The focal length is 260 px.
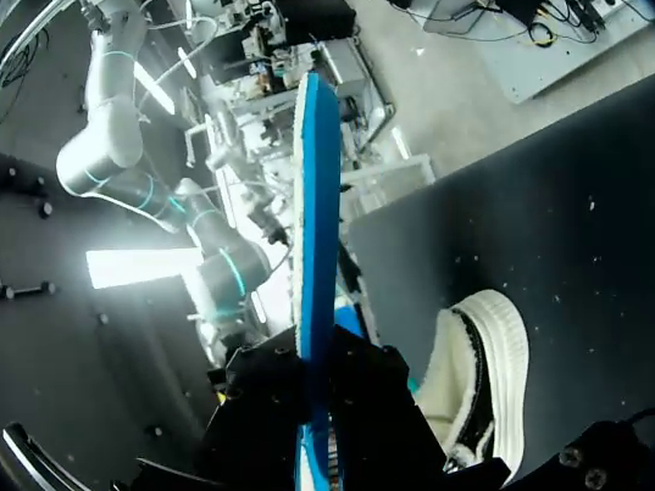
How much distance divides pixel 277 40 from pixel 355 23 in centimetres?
66.2

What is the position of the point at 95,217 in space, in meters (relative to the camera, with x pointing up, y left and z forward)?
(0.281, 2.589, 2.005)

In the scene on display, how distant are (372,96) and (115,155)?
5.675ft

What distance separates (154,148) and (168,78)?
60.13 inches

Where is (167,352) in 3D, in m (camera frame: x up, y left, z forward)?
(-1.528, 2.197, 2.867)

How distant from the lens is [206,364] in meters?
3.762

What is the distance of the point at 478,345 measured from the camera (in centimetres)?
15.3

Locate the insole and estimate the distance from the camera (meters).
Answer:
(315, 239), 0.076 meters

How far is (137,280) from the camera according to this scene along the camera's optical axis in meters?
1.823

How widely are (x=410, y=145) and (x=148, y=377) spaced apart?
362.0 centimetres

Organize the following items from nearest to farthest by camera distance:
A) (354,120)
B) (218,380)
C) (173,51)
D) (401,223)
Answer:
1. (218,380)
2. (401,223)
3. (354,120)
4. (173,51)

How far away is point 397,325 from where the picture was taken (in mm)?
524

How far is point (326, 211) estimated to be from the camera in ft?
0.247

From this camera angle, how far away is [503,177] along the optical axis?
140 mm

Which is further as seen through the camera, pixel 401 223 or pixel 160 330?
pixel 160 330

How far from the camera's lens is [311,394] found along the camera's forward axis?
0.272 feet

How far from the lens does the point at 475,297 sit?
18.4 centimetres

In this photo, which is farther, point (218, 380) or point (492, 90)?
point (492, 90)
